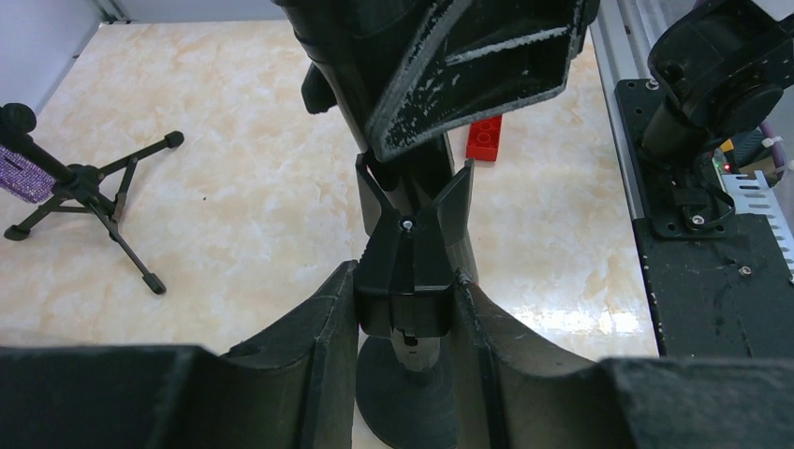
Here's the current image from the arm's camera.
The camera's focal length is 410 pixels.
Are my finger tips less than 200 millimetres off from the red block?
no
Is the small tripod stand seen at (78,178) beyond where the jaws end up after a 90 millimetres advance along their pointing direction?
yes
Is the small tripod stand on the gripper's right or left side?
left
